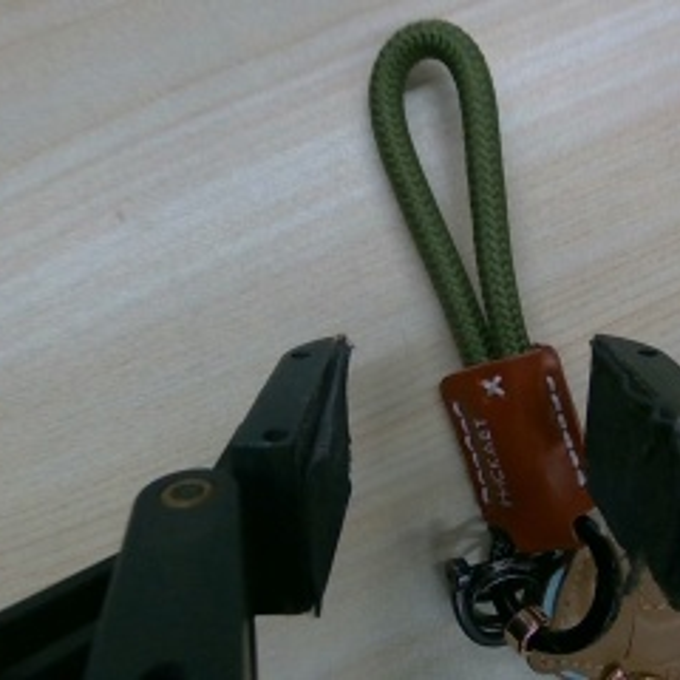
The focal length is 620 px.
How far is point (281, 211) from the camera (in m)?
0.13
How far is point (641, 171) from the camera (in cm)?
13.5
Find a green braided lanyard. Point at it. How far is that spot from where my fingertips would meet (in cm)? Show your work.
Where the fingertips would meet: at (474, 381), depth ≈ 11.4 cm
Green braided lanyard: at (491, 332), depth ≈ 12.6 cm
Forward = object depth − fingertip depth = 12.6 − 11.4 = 1.2 cm
Right of the fingertips ≈ 0.4 cm
Down from the fingertips ≈ -0.9 cm
Total distance = √(forward² + right² + down²) = √(1.2² + 0.4² + (-0.9)²) = 1.6 cm
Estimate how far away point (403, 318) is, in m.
0.13
